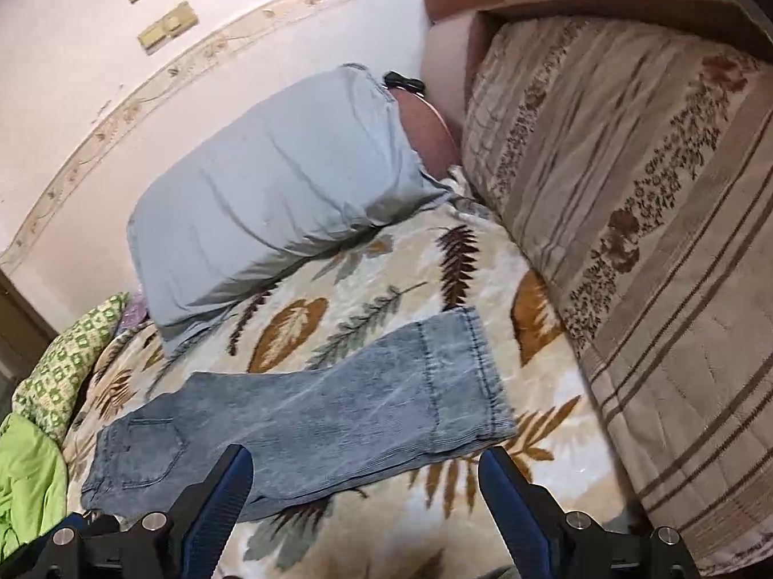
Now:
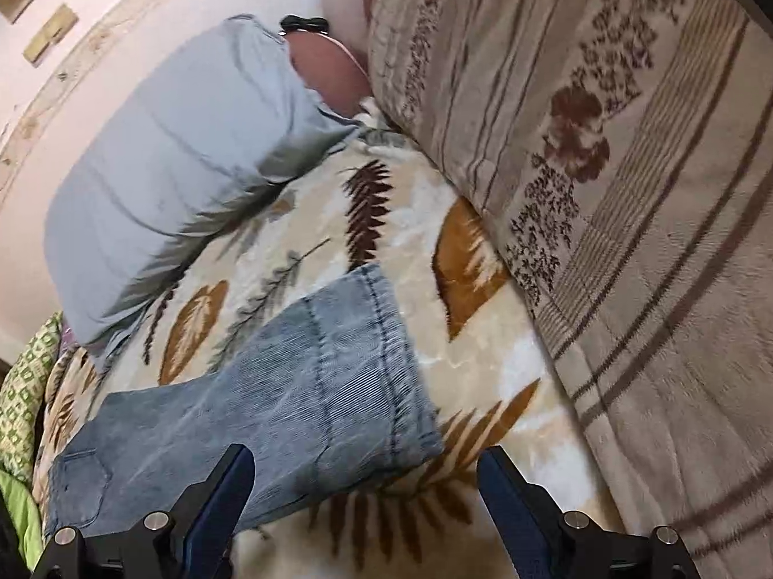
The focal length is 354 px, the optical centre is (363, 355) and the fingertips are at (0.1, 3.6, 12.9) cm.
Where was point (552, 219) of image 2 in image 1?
[599, 294]
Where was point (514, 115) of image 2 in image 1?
[584, 218]
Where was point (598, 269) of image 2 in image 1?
[623, 326]
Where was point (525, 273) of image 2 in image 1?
[577, 327]
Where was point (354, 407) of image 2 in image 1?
[457, 400]
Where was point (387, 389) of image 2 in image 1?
[484, 389]
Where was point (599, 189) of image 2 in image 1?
[629, 278]
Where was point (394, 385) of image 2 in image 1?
[489, 386]
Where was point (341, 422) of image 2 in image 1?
[446, 409]
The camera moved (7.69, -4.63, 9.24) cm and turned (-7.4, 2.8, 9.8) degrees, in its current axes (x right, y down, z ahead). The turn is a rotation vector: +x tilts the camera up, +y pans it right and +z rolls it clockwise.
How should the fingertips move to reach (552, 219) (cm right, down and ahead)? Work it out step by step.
In image 1: (599, 294)
Lens distortion: too large to triangulate
Estimated depth ≈ 17.0 cm
Right of the camera ≈ 10.7 cm
Down from the camera ≈ -7.7 cm
From the fingertips = (right, down, depth) − fingertips = (10.7, -7.7, 17.0) − (0.1, 3.6, 12.9) = (10.6, -11.3, 4.1) cm
Would the fingertips close on that exact spot? no
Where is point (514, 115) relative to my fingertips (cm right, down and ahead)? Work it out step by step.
In image 1: (584, 218)
Lens distortion: too large to triangulate
Estimated depth ≈ 18.1 cm
Right of the camera ≈ 10.1 cm
Down from the camera ≈ -16.1 cm
From the fingertips = (right, down, depth) − fingertips = (10.1, -16.1, 18.1) − (0.1, 3.6, 12.9) = (10.0, -19.7, 5.2) cm
Would the fingertips close on that exact spot? no
